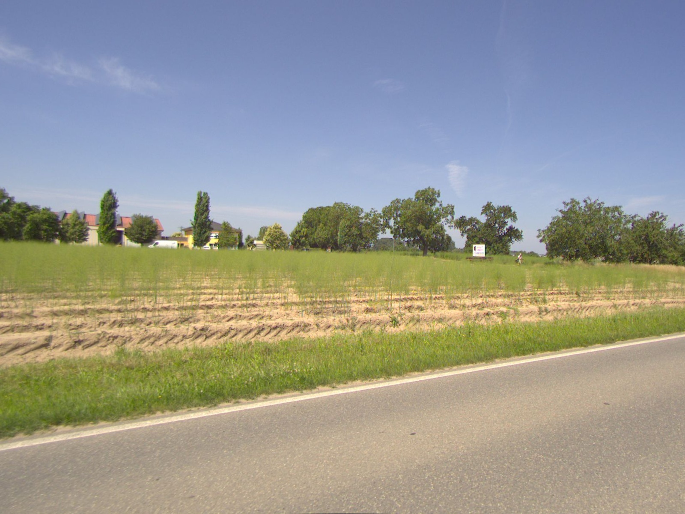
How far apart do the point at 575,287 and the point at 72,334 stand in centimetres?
1832

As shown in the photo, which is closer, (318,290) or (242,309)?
(318,290)

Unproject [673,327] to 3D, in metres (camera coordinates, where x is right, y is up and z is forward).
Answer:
(7.91, -1.61, 10.00)

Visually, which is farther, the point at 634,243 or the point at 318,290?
the point at 634,243

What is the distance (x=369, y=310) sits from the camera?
10838 mm

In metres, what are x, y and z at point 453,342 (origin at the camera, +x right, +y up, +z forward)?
(1.83, -1.36, 6.97)

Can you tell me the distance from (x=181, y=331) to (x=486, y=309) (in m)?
8.47

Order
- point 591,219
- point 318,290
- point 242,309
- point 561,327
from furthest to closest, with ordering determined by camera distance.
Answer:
point 591,219 → point 242,309 → point 318,290 → point 561,327

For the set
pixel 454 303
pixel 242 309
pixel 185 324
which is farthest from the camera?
pixel 454 303

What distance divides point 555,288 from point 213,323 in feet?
58.1

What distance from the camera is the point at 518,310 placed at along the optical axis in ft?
42.8

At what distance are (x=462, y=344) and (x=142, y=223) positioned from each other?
83.8 m

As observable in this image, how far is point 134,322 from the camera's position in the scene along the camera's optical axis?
963 cm

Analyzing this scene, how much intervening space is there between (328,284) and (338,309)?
778 mm

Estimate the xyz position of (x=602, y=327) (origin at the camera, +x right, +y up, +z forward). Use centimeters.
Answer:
(555, -145, 895)

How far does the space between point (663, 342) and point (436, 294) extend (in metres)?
8.94

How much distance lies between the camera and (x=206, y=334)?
331 inches

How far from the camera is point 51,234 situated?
76.0m

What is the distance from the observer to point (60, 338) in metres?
7.25

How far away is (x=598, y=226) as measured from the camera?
4943 cm

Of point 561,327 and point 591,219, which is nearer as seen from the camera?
point 561,327

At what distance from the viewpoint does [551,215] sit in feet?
179

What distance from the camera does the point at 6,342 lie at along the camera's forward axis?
6845 millimetres
